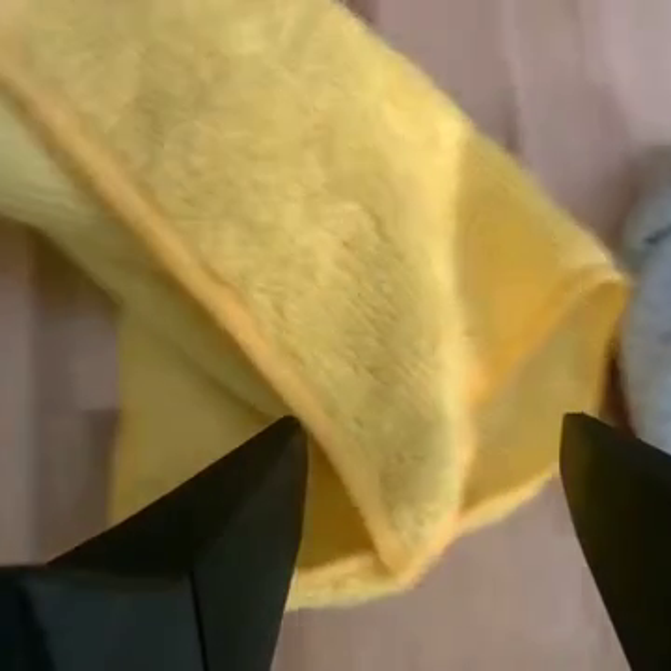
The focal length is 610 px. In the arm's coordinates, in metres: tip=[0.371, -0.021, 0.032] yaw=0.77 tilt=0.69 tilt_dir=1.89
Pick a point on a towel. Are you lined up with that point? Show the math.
Towel: at (392, 373)
Spot straight below the gripper: (411, 445)
Gap right in the picture ≈ -0.004 m
Gap up in the picture ≈ 0.015 m
Picture right, in the arm's axes = (cos(yaw), sin(yaw)) = (cos(0.77), sin(0.77)) = (0.718, 0.696)
Picture up, in the arm's axes = (-sin(yaw), cos(yaw)) = (-0.696, 0.718)
Move = gap right × picture right + gap up × picture up = -0.004 × (0.718, 0.696) + 0.015 × (-0.696, 0.718) = (-0.013, 0.008) m
Goal = tip + move = (0.371, -0.021) + (-0.013, 0.008) = (0.358, -0.013) m
Length of the move = √((-0.013)² + 0.008²) = 0.015 m
Lined up (within 0.02 m)? 0.015 < 0.02, so yes
